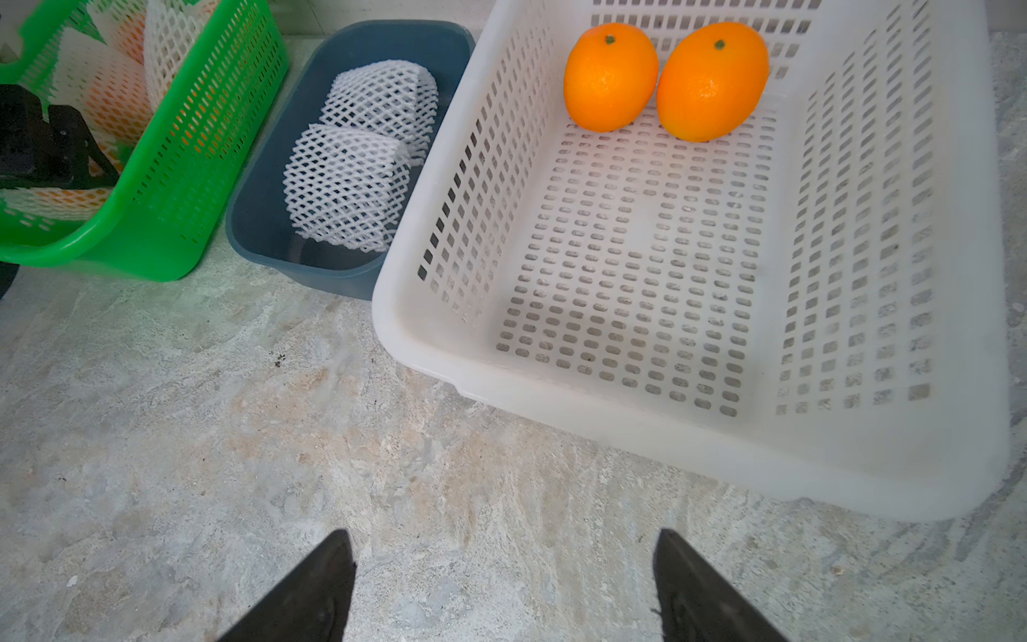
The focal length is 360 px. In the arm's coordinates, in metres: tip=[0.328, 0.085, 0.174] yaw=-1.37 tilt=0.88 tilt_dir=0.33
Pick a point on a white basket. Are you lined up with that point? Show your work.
White basket: pixel (667, 445)
Spot straight below the gripper: (538, 520)
Gap right in the picture: about 0.060 m
Gap up in the picture: about 0.031 m
Picture right, in the arm's axes = (cos(yaw), sin(yaw)) = (cos(-1.37), sin(-1.37)) = (0.199, -0.980)
Picture up, in the arm's axes = (-sin(yaw), cos(yaw)) = (0.980, 0.199)
Move = gap right * picture right + gap up * picture up = 0.060 * (0.199, -0.980) + 0.031 * (0.980, 0.199) = (0.042, -0.053) m
Target = tip + move = (0.328, 0.085) + (0.042, -0.053) = (0.370, 0.032) m
Length of the move = sqrt(0.042^2 + (-0.053)^2) = 0.068 m
Lined up (within 0.02 m)? 0.068 >= 0.02, so no
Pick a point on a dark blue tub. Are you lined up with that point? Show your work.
Dark blue tub: pixel (260, 183)
Spot straight below the gripper: (538, 520)
Gap right in the picture: about -0.220 m
Gap up in the picture: about 0.242 m
Picture right, in the arm's axes = (cos(yaw), sin(yaw)) = (cos(-1.37), sin(-1.37)) = (0.199, -0.980)
Picture up, in the arm's axes = (-sin(yaw), cos(yaw)) = (0.980, 0.199)
Move = gap right * picture right + gap up * picture up = -0.220 * (0.199, -0.980) + 0.242 * (0.980, 0.199) = (0.193, 0.264) m
Target = tip + move = (0.328, 0.085) + (0.193, 0.264) = (0.521, 0.349) m
Length of the move = sqrt(0.193^2 + 0.264^2) = 0.327 m
Lined up (within 0.02 m)? 0.327 >= 0.02, so no
